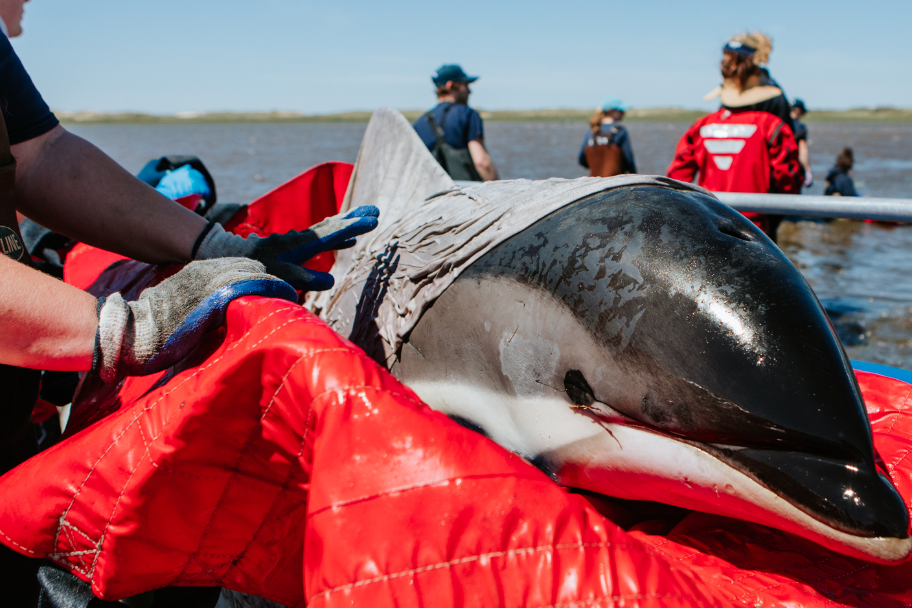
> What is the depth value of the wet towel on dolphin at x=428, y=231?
89.0 cm
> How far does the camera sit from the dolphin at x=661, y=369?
68.2 cm
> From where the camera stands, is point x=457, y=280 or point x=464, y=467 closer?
point x=464, y=467
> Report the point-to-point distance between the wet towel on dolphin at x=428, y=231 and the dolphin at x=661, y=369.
30.8 cm
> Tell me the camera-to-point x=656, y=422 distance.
68.6 cm
